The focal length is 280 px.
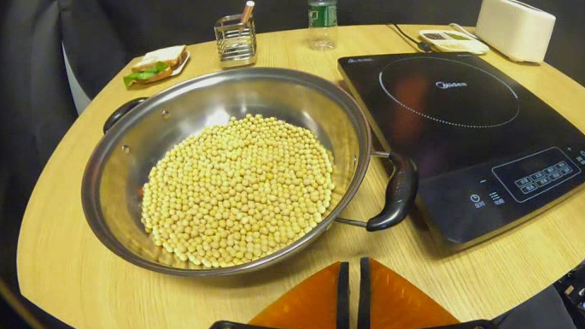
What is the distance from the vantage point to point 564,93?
31.3 centimetres

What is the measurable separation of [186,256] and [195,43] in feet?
2.588

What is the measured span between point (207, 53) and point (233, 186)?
0.530 meters

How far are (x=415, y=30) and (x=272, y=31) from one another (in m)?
0.430

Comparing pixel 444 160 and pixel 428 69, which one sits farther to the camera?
pixel 428 69

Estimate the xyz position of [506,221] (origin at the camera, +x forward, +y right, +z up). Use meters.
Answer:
(0.157, 0.156, -0.056)

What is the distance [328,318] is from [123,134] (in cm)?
29.3

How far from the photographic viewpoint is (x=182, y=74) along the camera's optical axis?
0.540 metres

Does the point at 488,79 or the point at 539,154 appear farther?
the point at 488,79

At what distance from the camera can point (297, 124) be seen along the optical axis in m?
0.313

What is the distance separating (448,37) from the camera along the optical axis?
0.506m

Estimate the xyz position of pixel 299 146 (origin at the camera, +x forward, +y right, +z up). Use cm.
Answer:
(28.9, 0.7, 2.1)

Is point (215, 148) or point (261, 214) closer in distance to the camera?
point (261, 214)

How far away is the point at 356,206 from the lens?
242 millimetres

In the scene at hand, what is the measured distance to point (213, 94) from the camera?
32.9cm

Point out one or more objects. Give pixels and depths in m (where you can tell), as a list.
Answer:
- plate (180, 66): 0.541 m
- wire holder (235, 39)
- white box-shaped appliance (513, 26): 0.373 m
- wooden table (79, 264)
- black induction cooktop (471, 137): 0.225 m
- small divided dish (452, 41): 0.481 m

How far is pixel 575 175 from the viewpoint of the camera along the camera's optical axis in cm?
16.2

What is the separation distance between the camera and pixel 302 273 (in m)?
0.202
